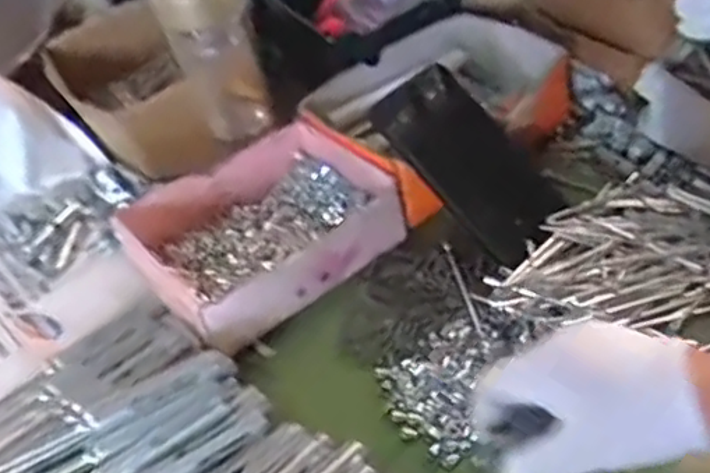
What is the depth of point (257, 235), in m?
0.57
